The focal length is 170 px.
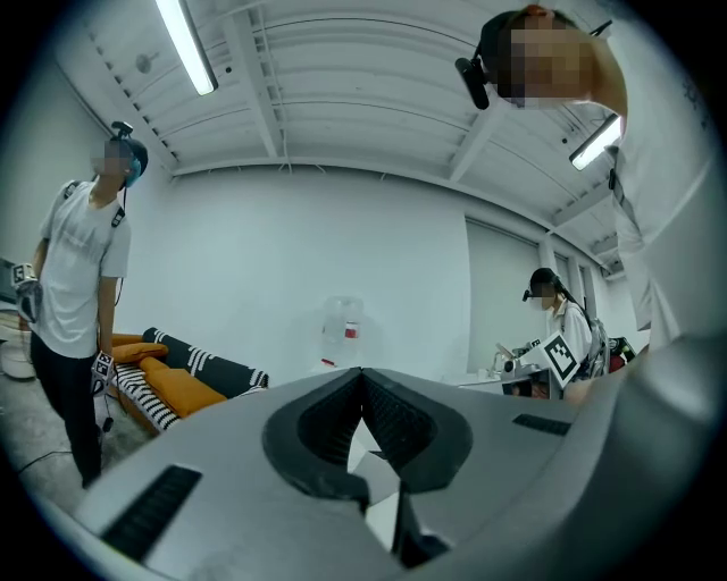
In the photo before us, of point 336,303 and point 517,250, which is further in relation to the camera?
point 517,250

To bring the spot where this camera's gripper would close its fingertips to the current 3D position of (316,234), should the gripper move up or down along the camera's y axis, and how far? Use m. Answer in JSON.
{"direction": "up", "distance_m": 0.550}

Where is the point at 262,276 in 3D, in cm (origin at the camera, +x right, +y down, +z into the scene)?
(-87.7, -10.0, 139.8)

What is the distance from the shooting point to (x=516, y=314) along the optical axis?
1.667m

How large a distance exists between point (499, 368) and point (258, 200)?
9.884 ft

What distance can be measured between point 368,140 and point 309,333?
77.17 inches

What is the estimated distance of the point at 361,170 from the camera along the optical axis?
5.783 feet

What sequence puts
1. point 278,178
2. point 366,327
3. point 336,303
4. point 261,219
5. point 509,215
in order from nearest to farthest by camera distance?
point 336,303, point 366,327, point 261,219, point 278,178, point 509,215

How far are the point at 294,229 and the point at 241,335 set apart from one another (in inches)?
42.15

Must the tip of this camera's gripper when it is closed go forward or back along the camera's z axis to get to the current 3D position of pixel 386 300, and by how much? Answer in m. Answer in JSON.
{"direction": "forward", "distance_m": 1.311}

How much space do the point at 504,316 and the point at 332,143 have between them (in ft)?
9.016

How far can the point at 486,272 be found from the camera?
5.762 feet

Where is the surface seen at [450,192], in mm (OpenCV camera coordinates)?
(1083, -1168, 1802)

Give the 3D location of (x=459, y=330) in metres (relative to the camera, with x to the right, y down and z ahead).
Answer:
(0.885, 0.394, 1.407)

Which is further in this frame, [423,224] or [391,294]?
[423,224]

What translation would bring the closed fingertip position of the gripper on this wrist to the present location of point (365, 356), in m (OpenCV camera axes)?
(0.019, 0.497, 1.187)

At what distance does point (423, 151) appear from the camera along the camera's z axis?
1480mm

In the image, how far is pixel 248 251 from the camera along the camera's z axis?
1.444 metres

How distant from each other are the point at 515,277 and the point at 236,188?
365.4 cm

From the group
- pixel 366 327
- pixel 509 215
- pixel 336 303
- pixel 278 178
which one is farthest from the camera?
pixel 509 215

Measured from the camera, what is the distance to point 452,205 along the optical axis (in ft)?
5.742

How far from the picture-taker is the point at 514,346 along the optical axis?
5.124 feet

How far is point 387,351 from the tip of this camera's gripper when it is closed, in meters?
1.309

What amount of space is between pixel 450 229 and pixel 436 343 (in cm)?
117.8

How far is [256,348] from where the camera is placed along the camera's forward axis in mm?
1249

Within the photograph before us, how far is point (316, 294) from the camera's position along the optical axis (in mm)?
1393
